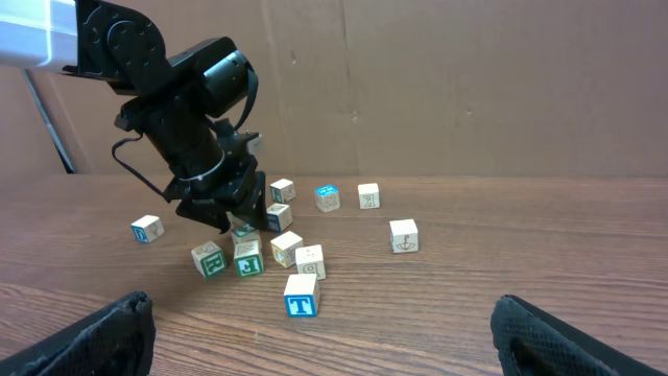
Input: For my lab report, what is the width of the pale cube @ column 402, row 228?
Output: Approximately 1.3 inches.
